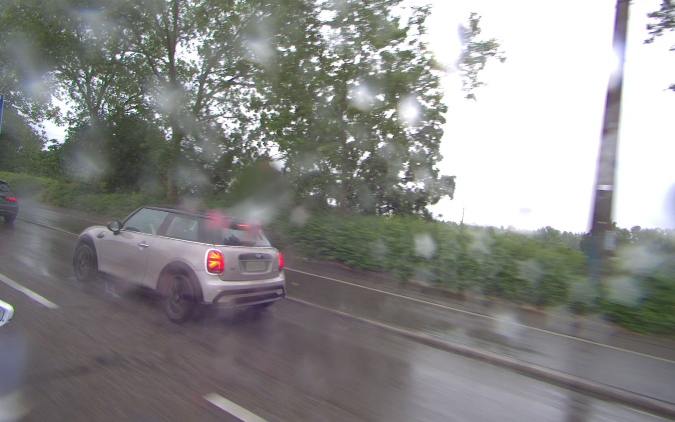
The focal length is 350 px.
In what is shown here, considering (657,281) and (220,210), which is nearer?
(657,281)

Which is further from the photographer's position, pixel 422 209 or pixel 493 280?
pixel 422 209

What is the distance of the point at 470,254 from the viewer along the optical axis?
896cm

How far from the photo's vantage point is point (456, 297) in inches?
334

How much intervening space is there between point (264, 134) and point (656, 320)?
20466mm

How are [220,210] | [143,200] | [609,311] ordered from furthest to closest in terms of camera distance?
[143,200] → [220,210] → [609,311]

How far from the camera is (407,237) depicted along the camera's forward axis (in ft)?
33.3

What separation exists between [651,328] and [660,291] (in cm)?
75

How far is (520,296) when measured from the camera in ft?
27.1

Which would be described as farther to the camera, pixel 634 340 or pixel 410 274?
pixel 410 274

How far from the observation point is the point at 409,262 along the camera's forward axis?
953 centimetres

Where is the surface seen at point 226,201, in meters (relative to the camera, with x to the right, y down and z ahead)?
(-4.92, -0.79, 15.15)

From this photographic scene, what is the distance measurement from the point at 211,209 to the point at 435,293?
32.8ft

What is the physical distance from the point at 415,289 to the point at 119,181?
20.6m

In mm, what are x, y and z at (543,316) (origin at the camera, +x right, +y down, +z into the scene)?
(4400, 1990, 7455)

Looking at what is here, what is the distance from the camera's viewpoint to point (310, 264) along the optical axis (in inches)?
424

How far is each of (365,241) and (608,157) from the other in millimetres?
6294

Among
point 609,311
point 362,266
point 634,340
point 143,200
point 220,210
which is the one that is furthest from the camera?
point 143,200

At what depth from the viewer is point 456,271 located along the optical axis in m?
9.08

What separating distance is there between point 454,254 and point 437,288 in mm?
976

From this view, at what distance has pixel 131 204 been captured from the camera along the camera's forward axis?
1724 centimetres

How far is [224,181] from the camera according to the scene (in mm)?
16170

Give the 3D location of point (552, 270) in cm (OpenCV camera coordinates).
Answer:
(494, 113, 803)
